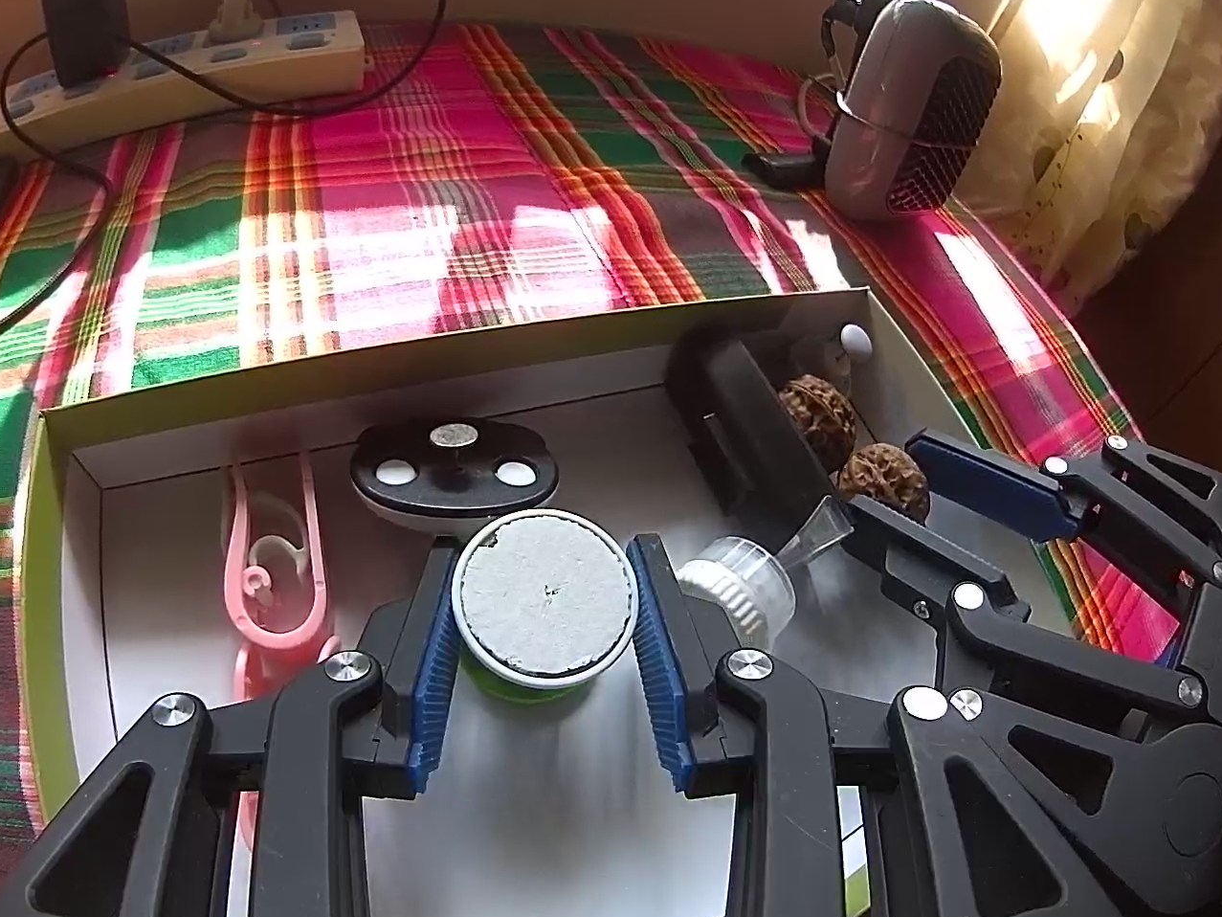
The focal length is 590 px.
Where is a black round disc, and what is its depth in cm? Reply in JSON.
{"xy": [454, 472], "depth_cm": 12.4}
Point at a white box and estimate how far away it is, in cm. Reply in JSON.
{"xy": [372, 365], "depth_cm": 12.4}
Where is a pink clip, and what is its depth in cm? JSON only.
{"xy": [272, 566], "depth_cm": 11.0}
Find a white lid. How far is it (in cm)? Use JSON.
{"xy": [544, 596], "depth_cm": 10.1}
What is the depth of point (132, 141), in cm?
21.5
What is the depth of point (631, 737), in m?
0.116
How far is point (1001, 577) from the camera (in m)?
0.098
